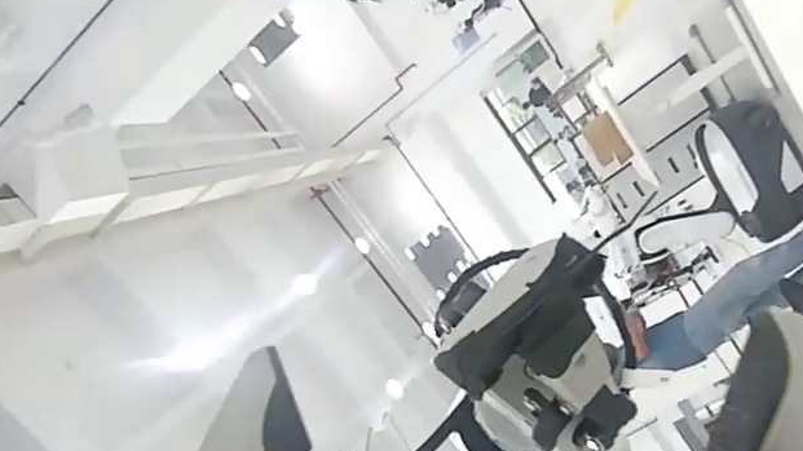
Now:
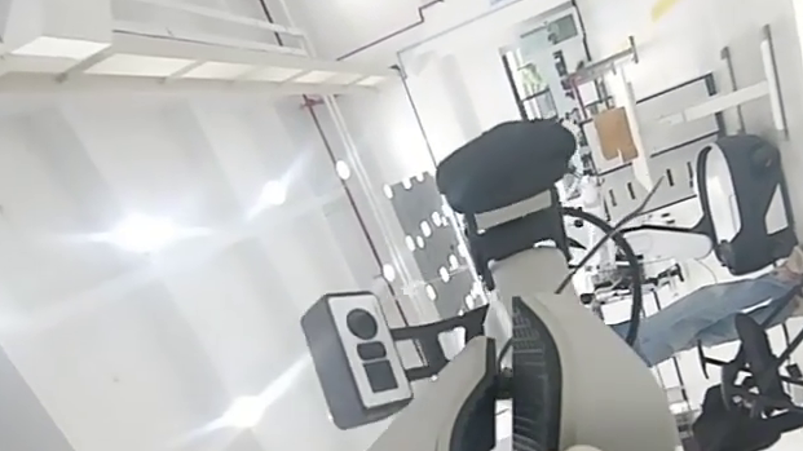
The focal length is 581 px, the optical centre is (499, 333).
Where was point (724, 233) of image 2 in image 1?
[743, 204]
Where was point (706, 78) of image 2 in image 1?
[682, 60]
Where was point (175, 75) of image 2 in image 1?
[192, 203]
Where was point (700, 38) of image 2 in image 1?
[665, 25]
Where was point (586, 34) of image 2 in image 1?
[557, 54]
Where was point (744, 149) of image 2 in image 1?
[738, 117]
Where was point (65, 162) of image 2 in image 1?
[114, 308]
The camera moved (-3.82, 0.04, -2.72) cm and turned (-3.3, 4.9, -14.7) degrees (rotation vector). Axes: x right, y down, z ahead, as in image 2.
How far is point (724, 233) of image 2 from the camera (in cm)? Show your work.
Same point in image 1: (743, 204)
Lens distortion: small
With the camera's turn undone = (743, 204) rotated by (3.3, -4.9, 14.7) degrees = (717, 233)
Disparity in x = 717 - 724 = -7 px, too small to triangulate
Depth ~ 295.7 cm
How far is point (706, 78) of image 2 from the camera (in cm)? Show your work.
Same point in image 1: (682, 60)
Lens distortion: small
With the camera's turn undone = (682, 60) rotated by (3.3, -4.9, 14.7) degrees = (700, 76)
Disparity in x = 700 - 706 = -6 px, too small to triangulate
Depth ~ 357.4 cm
